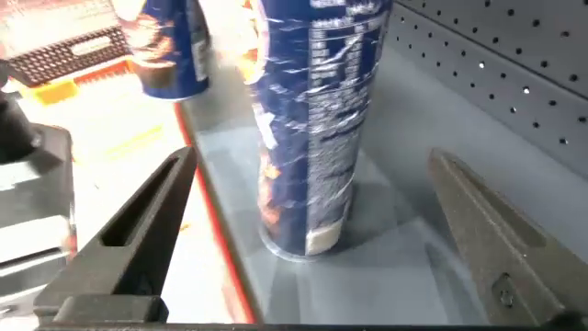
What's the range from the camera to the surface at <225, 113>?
~34.1 cm

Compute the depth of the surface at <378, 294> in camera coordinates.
~20.4 cm

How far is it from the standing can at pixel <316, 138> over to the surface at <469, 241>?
~7.4 cm

